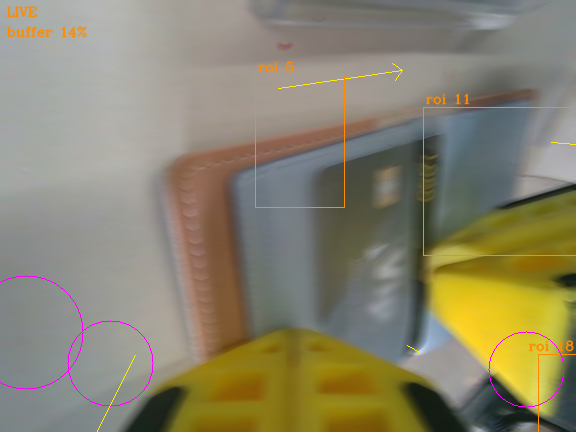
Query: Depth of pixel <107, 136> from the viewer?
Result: The distance from the camera to pixel <107, 136> comes out to 62 mm.
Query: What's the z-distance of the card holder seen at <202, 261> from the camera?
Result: The camera sees the card holder seen at <202, 261> at a depth of 74 mm.
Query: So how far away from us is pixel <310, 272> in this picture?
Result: Pixel <310, 272> has a depth from the camera of 90 mm.
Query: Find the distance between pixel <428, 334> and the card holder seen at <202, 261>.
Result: Pixel <428, 334> and the card holder seen at <202, 261> sit about 108 mm from each other.
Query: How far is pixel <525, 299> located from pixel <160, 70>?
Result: Taking depth into account, pixel <525, 299> and pixel <160, 70> are 94 mm apart.
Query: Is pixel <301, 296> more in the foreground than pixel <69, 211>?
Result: no
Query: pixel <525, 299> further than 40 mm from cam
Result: yes
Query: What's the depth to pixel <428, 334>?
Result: In this image, the depth of pixel <428, 334> is roughly 143 mm.
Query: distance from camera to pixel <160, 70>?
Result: Pixel <160, 70> appears at a camera distance of 64 mm.
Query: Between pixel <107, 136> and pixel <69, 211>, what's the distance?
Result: From pixel <107, 136> to pixel <69, 211> it is 15 mm.
